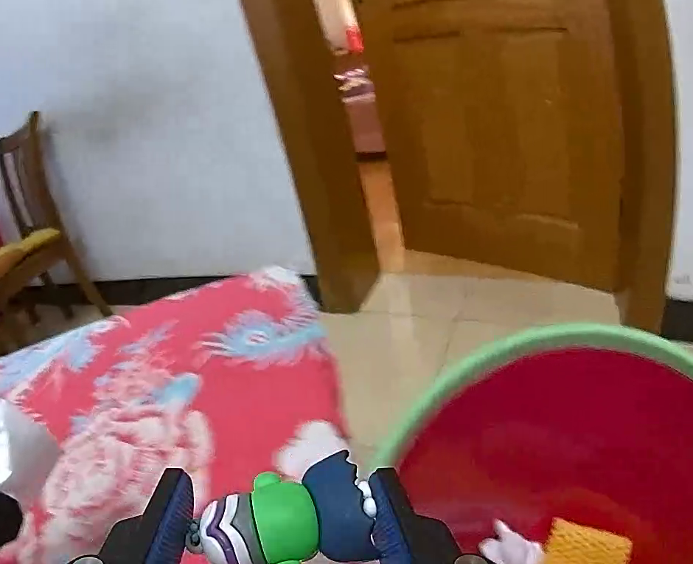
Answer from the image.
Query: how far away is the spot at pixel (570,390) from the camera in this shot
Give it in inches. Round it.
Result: 10 inches
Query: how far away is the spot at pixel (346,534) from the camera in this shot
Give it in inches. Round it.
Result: 4 inches
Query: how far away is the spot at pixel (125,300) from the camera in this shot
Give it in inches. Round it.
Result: 70 inches
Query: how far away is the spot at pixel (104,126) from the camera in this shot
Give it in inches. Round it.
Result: 53 inches
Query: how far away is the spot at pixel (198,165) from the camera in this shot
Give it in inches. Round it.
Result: 52 inches
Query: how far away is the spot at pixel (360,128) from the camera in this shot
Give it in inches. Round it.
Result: 112 inches
